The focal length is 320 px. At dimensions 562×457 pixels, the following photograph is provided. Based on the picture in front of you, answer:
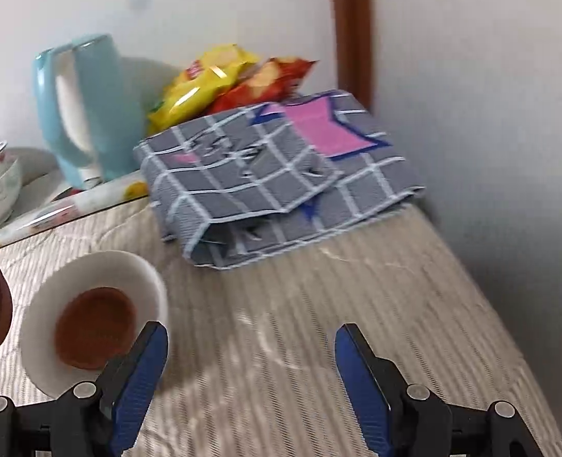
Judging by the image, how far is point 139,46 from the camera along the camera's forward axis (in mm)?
410

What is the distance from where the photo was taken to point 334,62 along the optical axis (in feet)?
1.77

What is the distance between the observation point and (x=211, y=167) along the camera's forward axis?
0.32 m

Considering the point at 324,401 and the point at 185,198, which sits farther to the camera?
the point at 185,198

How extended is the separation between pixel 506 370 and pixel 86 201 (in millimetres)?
468

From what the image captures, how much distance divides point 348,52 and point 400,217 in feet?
1.16

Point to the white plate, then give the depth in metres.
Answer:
[137,269], 0.214 metres

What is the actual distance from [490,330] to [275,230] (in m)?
0.22

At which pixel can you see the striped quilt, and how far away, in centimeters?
(297,385), 20.1 centimeters

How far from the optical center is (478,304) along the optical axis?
9.32 inches

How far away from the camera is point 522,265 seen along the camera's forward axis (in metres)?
0.30

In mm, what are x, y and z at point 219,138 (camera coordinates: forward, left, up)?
(330, 65, 98)

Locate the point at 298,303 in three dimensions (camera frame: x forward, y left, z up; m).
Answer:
(0.251, -0.014, -0.060)

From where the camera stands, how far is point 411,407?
0.07m

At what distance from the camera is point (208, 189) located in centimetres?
27.9

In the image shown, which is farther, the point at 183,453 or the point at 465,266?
the point at 465,266

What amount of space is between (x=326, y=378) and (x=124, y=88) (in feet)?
1.32

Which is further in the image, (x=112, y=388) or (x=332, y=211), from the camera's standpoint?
(x=332, y=211)

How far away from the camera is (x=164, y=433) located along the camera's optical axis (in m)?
0.17
